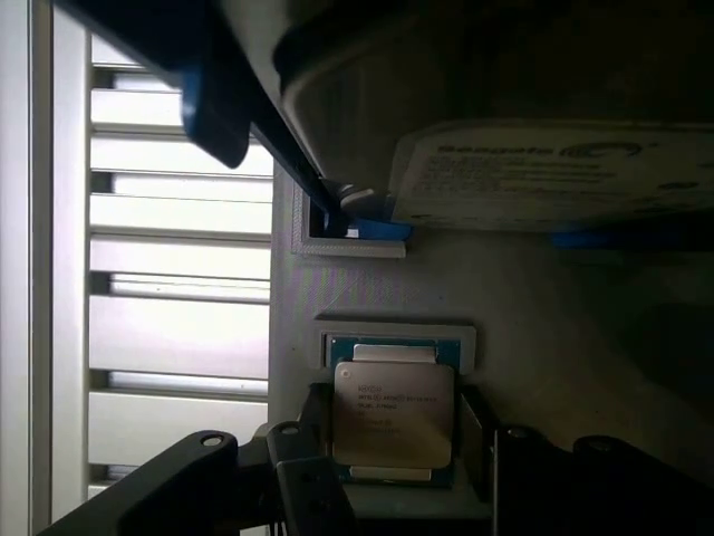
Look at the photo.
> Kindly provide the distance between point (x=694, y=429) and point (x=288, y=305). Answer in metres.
0.158 m
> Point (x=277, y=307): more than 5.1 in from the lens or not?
yes
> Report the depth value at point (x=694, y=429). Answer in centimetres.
16.2 cm
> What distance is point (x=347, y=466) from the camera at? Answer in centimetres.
15.2 cm
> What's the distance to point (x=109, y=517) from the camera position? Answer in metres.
0.070 m
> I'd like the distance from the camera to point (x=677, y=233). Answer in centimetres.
12.7 cm
